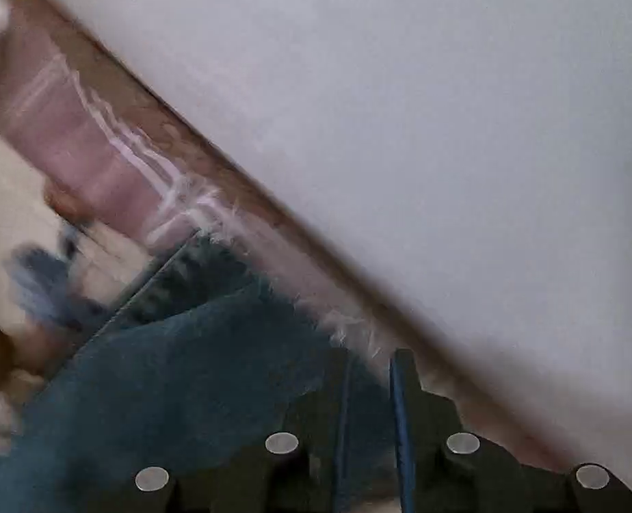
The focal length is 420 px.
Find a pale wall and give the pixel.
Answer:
[509,63]

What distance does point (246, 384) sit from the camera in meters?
0.15

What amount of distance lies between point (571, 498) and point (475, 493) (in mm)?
17

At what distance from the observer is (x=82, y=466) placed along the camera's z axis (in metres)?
0.14

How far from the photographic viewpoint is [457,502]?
6.1cm

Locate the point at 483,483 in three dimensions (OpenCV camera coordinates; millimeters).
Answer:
(27, 38, 59)

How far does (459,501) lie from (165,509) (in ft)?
0.16

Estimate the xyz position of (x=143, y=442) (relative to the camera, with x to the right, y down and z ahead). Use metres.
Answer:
(-0.066, 0.069, 0.139)

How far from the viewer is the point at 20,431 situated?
0.459 ft

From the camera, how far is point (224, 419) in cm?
14.3

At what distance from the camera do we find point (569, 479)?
56 mm

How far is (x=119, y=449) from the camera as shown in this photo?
0.453ft

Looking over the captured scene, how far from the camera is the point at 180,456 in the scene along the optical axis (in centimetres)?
13.7
